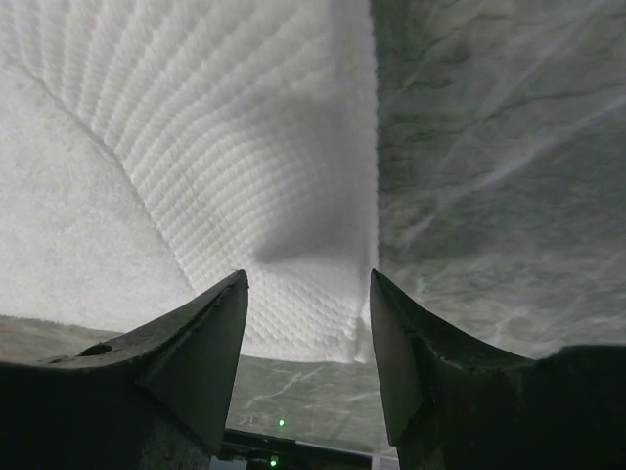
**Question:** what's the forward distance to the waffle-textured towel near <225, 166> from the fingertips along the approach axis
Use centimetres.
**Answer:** roughly 2 cm

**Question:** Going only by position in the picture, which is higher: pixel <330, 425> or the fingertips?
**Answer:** the fingertips

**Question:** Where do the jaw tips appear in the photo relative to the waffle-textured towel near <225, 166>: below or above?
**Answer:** below

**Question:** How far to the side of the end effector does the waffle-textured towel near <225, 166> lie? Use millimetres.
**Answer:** left by 27 mm

